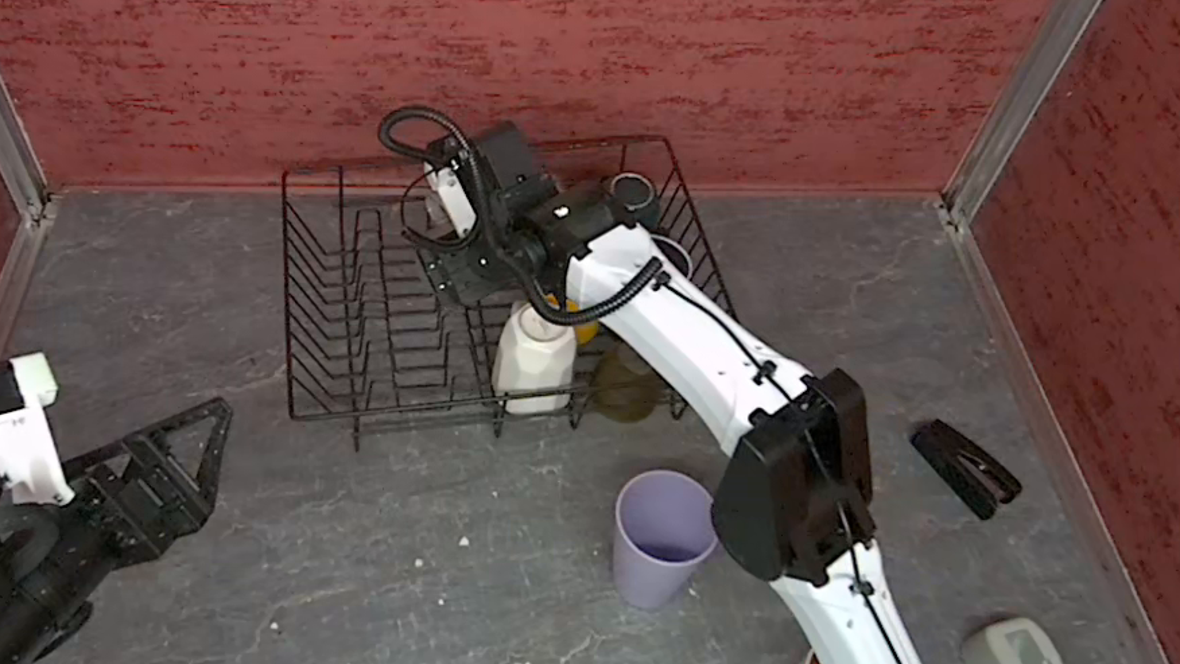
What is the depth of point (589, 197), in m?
0.732
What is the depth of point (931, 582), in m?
0.923
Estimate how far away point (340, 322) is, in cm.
107.9
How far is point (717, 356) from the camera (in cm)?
65.1
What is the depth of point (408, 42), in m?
1.094
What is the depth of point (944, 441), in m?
1.005
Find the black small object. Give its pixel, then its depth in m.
(984, 488), 0.966 m
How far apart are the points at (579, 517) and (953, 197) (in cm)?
70.1
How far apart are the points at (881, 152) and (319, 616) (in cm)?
87.7
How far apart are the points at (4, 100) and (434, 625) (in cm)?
78.4
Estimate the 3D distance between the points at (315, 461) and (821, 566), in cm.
52.9
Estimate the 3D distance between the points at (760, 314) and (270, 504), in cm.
60.9
